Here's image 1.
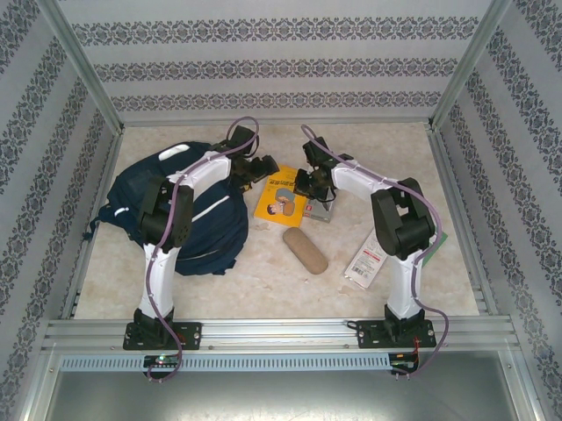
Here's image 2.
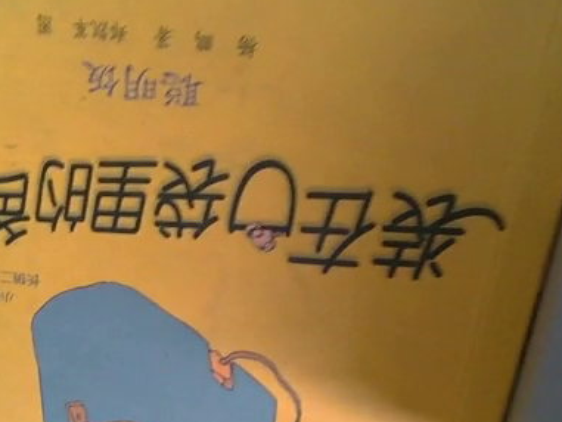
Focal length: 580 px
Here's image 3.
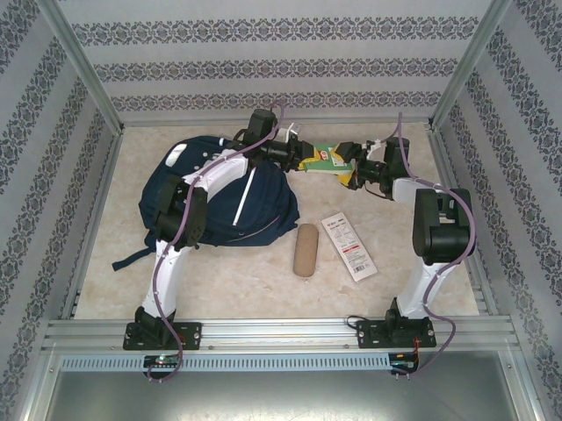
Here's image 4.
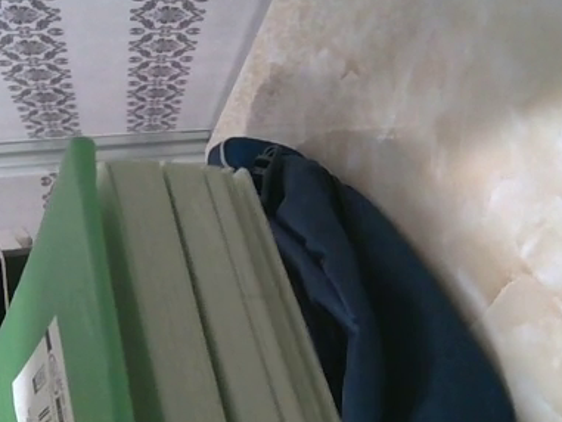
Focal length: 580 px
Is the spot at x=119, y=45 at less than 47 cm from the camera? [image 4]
No.
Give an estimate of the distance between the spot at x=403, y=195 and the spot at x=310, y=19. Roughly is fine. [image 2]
~3 cm.
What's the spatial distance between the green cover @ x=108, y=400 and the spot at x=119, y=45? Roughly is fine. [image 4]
~61 cm.
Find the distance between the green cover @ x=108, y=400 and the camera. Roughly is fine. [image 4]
~5 cm.
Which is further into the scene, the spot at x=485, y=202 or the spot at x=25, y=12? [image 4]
The spot at x=25, y=12.
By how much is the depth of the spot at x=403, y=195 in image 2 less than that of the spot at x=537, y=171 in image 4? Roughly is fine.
11 cm.
